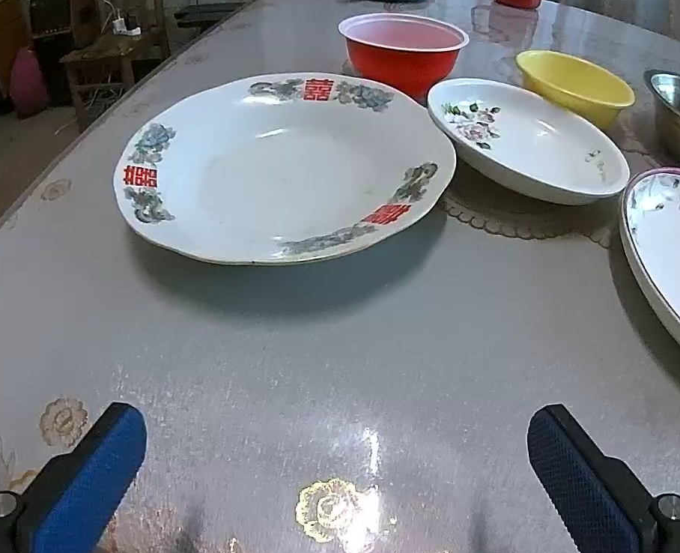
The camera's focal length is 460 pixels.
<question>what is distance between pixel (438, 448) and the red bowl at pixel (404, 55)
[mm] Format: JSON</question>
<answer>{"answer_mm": 302}</answer>
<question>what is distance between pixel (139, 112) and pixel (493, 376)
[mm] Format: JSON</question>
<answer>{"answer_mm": 361}</answer>
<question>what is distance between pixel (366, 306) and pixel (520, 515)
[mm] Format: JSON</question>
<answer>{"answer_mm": 122}</answer>
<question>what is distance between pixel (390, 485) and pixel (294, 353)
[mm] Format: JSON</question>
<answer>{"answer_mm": 75}</answer>
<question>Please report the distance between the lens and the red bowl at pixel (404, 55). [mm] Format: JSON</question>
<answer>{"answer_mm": 344}</answer>
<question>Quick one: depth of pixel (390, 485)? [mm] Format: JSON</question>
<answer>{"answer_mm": 166}</answer>
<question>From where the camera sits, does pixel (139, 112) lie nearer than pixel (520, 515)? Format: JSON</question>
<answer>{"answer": false}</answer>
